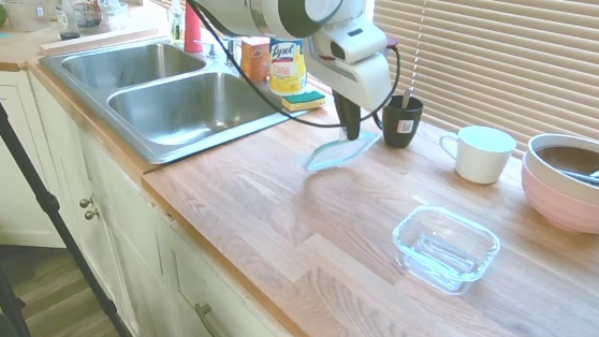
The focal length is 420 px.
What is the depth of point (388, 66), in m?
0.575
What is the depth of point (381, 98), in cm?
58.7
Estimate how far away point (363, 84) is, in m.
0.572
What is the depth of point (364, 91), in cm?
58.0
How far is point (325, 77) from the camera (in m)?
0.688
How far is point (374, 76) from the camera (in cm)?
57.1
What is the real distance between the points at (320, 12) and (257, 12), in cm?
7.7
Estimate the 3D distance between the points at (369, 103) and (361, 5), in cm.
13.7
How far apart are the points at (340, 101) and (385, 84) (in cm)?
12.0
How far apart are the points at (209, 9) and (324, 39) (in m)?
0.161
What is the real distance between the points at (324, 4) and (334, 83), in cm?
17.7
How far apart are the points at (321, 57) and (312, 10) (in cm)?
14.3
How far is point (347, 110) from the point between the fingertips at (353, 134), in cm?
6.4
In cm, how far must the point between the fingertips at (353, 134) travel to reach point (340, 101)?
7.2
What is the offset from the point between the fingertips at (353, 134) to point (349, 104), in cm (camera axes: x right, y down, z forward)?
-1.9, -4.6, -6.1
